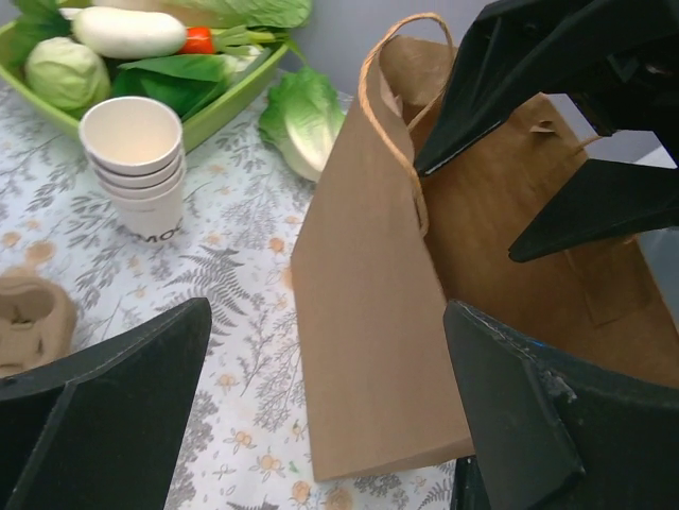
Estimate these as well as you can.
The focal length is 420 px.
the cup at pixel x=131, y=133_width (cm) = 8.7
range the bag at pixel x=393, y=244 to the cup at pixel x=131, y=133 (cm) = 29.5
